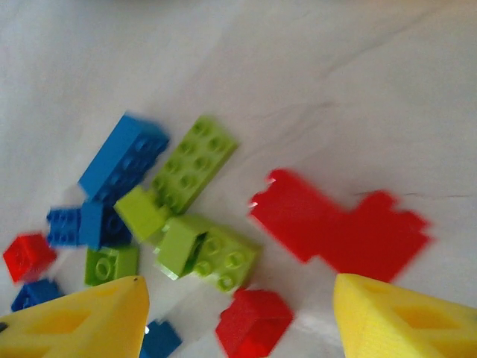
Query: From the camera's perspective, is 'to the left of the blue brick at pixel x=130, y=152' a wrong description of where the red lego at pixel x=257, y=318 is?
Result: yes
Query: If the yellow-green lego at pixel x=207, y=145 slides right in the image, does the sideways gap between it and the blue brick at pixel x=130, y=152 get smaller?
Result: no
